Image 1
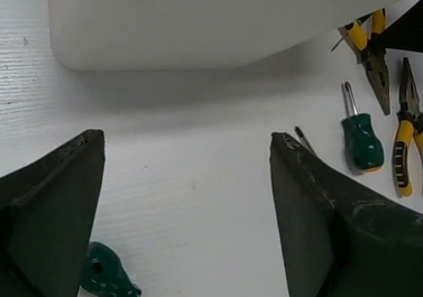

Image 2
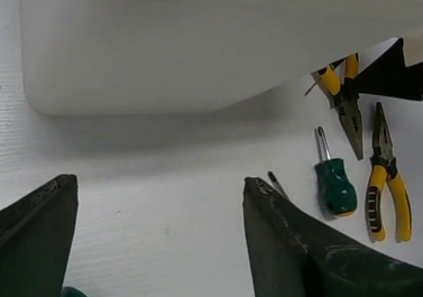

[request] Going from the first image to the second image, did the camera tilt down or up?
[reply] Up
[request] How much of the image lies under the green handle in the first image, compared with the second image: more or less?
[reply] More
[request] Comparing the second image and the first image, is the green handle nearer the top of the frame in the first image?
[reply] Yes
